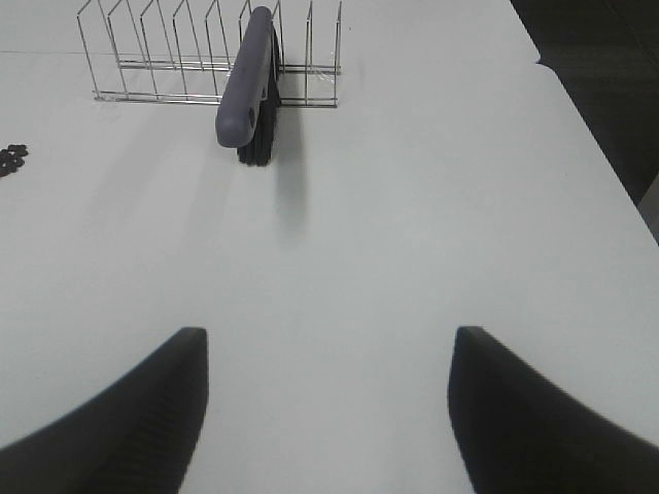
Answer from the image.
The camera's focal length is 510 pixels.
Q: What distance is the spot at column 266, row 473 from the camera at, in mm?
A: 338 millimeters
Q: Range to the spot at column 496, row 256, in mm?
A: 470 millimeters
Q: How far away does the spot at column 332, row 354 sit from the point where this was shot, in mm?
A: 398 millimeters
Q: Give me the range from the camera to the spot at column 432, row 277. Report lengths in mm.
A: 452 millimeters
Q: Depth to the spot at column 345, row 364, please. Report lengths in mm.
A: 392 millimeters
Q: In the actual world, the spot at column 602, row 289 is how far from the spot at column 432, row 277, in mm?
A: 145 millimeters
